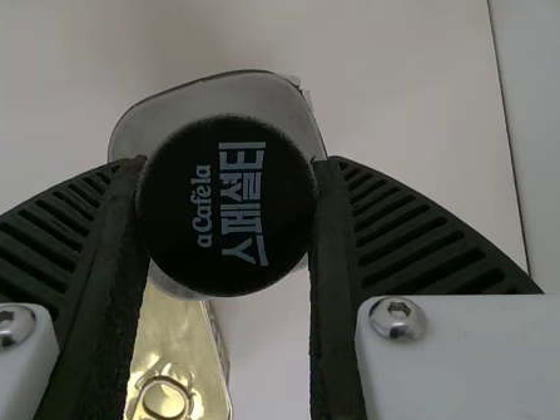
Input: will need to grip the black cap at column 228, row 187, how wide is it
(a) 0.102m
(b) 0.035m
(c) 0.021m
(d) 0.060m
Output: (b) 0.035m
